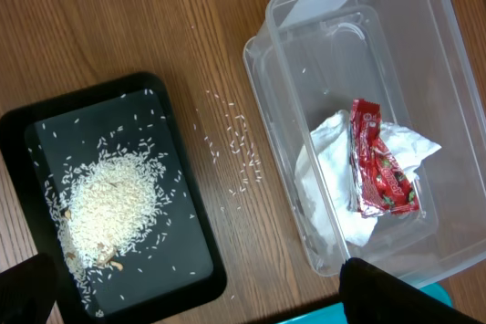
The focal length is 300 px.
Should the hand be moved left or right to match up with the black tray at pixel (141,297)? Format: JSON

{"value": "left"}

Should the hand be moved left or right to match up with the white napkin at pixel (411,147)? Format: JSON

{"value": "right"}

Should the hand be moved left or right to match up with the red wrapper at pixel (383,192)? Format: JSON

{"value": "right"}

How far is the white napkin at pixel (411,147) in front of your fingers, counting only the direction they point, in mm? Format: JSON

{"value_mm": 248}

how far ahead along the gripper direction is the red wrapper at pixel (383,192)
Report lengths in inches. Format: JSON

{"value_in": 8}

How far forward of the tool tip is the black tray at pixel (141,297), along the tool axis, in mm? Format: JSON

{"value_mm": 186}

